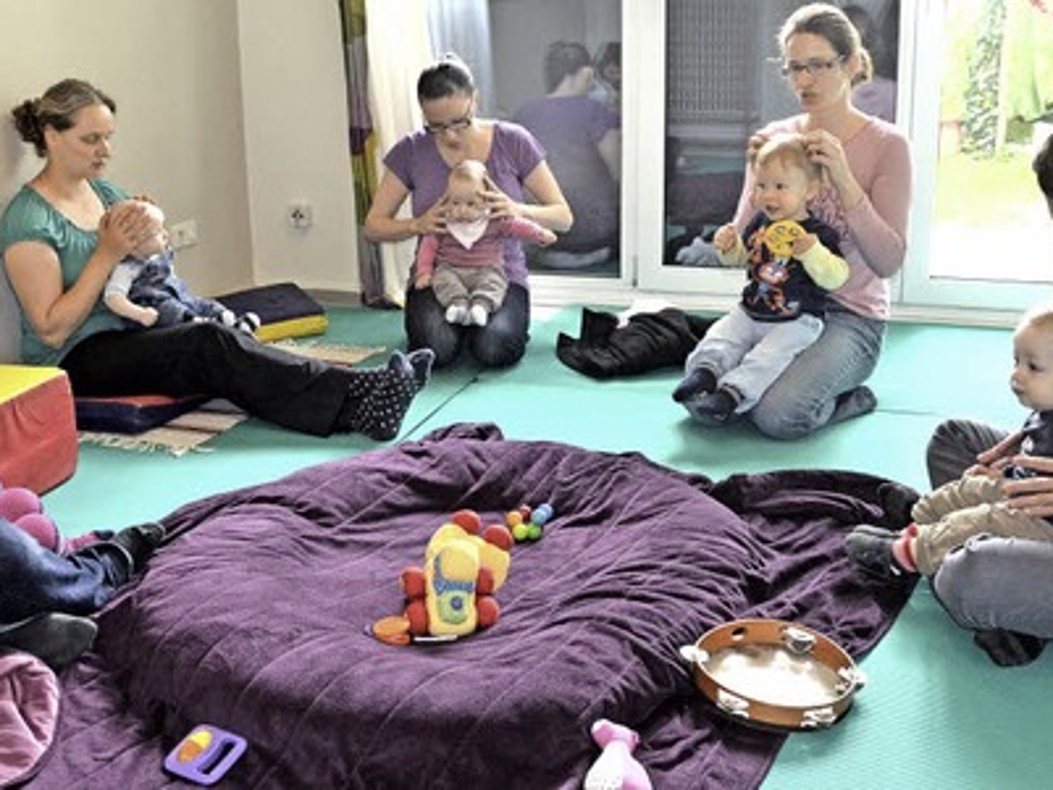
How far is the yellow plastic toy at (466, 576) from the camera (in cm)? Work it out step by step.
Edges: (459, 510), (459, 636)
Physical span ~ 20.0 cm
Span in the image = 636 - 510 = 126 px
Focal length ~ 1440 px
Distance = focal length * physical span / span in the image = 1440 * 20.0 / 126 = 228.6 cm
